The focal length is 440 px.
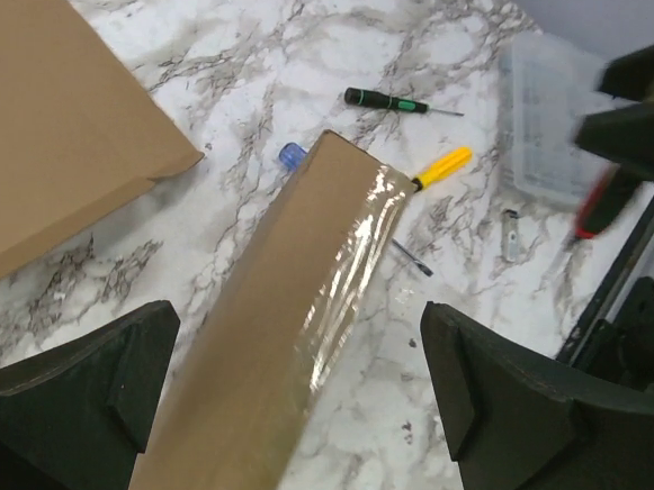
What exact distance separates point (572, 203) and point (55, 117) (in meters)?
0.558

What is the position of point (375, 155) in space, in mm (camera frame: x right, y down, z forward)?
(52, -95, 476)

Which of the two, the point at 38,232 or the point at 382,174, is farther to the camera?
the point at 38,232

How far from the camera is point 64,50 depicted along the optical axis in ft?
1.286

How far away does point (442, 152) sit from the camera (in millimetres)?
505

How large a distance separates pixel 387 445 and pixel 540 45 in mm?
489

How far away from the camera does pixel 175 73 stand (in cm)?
42.8

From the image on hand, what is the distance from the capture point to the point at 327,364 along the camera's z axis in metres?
0.222

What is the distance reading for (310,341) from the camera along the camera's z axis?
8.77 inches

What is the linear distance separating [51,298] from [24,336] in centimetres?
3.5

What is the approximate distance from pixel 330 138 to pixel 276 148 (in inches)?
7.89

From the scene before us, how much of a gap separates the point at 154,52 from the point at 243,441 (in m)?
0.380

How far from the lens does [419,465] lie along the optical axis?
412mm

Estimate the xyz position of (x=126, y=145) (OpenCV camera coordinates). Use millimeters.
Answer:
(-174, -87, 381)

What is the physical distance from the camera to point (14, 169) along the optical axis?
1.094 ft

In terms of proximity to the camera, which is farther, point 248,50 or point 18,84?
point 248,50

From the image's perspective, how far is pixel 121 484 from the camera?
0.109 m

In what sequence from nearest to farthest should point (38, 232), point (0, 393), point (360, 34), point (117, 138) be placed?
1. point (0, 393)
2. point (38, 232)
3. point (117, 138)
4. point (360, 34)

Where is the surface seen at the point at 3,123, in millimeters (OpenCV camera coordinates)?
(-257, -97, 345)

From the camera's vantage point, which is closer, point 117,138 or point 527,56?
point 117,138

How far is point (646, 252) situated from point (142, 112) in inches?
24.29

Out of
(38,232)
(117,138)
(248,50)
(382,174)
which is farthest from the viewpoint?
(248,50)

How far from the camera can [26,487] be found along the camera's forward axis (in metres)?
0.074
